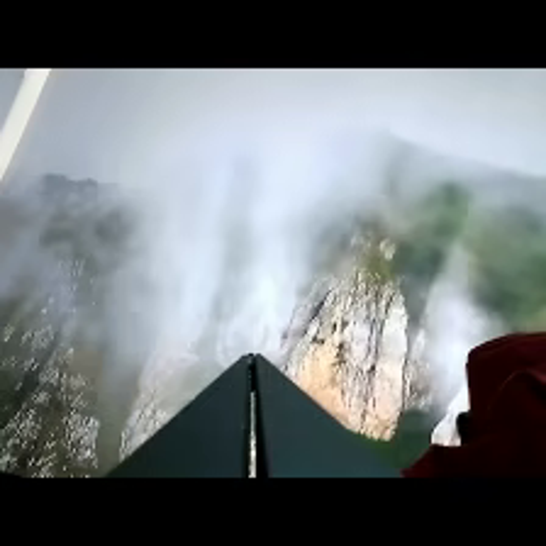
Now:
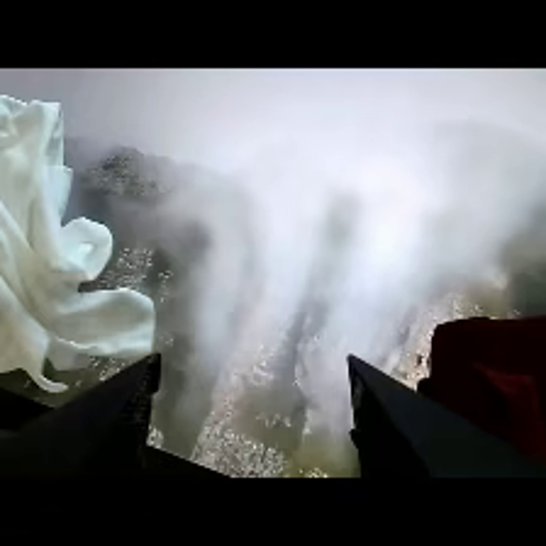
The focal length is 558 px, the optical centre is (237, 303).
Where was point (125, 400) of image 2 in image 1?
on the gripper
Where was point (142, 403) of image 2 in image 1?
on the gripper
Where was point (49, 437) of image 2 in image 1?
on the gripper
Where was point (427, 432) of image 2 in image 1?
on the gripper
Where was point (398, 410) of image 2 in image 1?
on the gripper
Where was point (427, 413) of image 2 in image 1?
on the gripper
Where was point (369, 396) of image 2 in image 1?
on the gripper
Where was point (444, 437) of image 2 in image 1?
on the gripper
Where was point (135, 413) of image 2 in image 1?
on the gripper
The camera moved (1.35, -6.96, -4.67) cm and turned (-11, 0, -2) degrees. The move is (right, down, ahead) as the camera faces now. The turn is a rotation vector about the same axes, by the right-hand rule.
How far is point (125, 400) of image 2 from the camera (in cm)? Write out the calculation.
Match in image 1: it moves with the camera, so can't triangulate
Depth ≈ 13.5 cm
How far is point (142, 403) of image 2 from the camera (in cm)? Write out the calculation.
Match in image 1: it moves with the camera, so can't triangulate
Depth ≈ 14.8 cm
